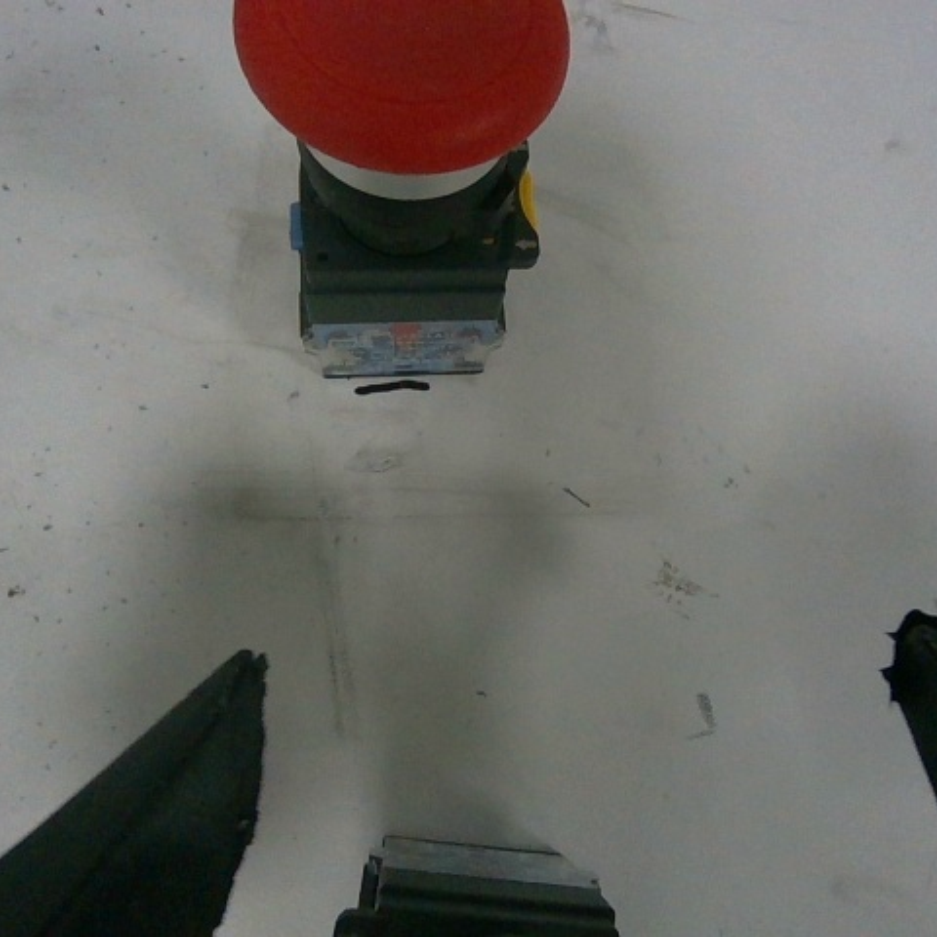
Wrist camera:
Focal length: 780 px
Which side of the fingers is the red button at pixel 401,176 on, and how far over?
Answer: For the red button at pixel 401,176: 2 cm left.
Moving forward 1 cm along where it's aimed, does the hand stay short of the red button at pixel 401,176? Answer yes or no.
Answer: yes
